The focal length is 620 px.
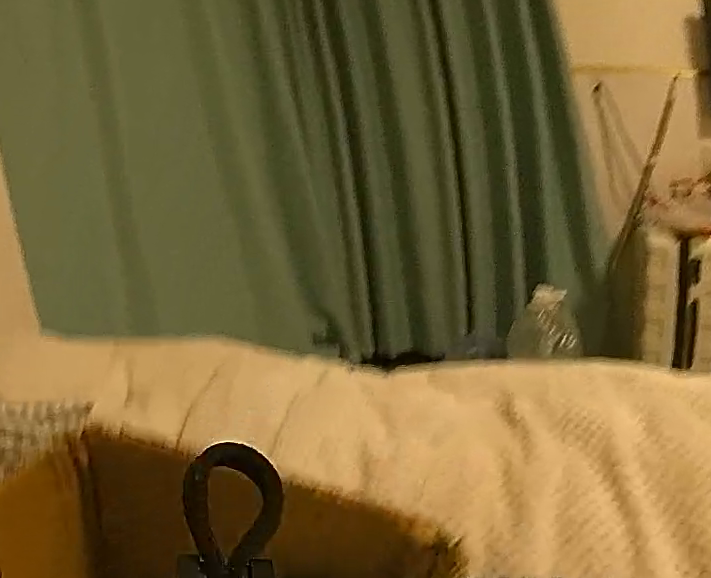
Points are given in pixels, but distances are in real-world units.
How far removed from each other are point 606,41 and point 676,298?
926 mm

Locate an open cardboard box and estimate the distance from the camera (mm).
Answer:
[111, 473], 314 mm

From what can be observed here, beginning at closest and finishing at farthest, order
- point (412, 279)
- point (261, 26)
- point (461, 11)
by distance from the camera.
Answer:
point (261, 26), point (461, 11), point (412, 279)

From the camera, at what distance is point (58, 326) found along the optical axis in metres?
0.992

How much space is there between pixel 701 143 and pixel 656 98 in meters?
0.216

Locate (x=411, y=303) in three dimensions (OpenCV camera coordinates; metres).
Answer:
(0.225, 0.054, 2.487)

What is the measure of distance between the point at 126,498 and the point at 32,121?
2.871 ft

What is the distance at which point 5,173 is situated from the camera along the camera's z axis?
2.900 ft

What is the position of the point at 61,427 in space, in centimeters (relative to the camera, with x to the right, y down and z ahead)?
(-30.2, 13.8, 57.6)

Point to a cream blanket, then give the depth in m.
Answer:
(570, 455), 0.475 m

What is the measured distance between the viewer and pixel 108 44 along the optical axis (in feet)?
3.872

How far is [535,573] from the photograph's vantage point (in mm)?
383

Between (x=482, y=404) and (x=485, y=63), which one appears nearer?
(x=482, y=404)

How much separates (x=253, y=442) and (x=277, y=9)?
73.00 inches

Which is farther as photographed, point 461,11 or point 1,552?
point 461,11

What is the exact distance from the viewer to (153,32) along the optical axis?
4.400 ft

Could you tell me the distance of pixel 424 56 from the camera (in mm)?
2207

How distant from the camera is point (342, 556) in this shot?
291mm

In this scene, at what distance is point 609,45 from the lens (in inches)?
77.15
